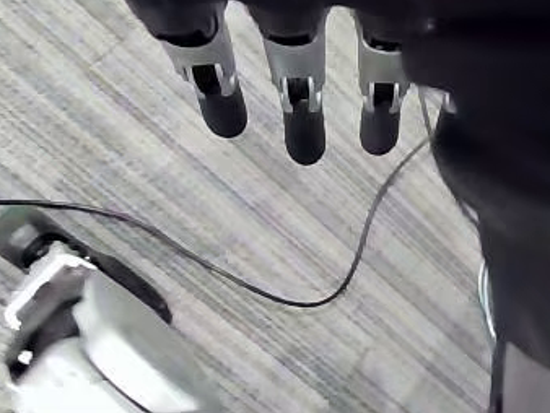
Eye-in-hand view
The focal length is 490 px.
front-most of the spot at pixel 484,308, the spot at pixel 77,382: The spot at pixel 77,382.
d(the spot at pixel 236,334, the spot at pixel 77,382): 31.0 centimetres.
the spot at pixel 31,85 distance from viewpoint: 58.1 centimetres.
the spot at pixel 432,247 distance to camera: 68.5 centimetres.
